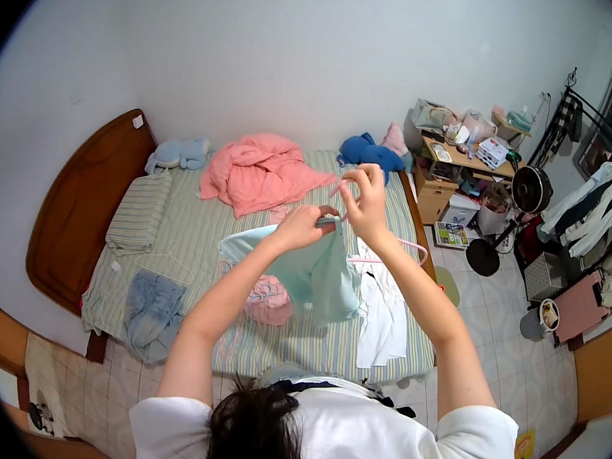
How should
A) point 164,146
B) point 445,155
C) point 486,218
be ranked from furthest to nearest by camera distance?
1. point 164,146
2. point 486,218
3. point 445,155

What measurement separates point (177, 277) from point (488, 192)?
7.579 feet

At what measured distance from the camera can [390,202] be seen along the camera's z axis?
1.503 meters

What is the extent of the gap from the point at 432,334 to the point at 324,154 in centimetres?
163.4

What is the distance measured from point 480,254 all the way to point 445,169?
78.9cm

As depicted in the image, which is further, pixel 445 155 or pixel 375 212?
pixel 445 155

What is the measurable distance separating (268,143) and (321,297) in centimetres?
120.2

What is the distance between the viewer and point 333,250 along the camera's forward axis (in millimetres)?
469

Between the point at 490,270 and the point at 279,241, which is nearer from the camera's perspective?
the point at 279,241

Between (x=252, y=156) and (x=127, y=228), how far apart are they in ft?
3.365

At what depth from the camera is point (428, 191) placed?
5.065 ft

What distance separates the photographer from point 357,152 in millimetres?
1608

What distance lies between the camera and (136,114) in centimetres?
141.9

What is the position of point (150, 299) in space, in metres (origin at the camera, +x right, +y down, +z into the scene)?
(-0.819, 0.362, 1.041)

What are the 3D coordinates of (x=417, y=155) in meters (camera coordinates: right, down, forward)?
(0.844, -0.571, 1.664)

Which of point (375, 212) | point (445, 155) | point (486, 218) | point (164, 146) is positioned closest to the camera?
point (375, 212)

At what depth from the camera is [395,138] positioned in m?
1.603

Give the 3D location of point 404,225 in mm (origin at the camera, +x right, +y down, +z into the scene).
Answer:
(593, -24, 1379)

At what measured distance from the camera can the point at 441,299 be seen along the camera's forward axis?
0.312 metres

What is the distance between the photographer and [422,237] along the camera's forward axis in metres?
1.278

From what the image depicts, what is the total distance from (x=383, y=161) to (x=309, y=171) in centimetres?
51.1

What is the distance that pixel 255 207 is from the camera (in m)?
1.413
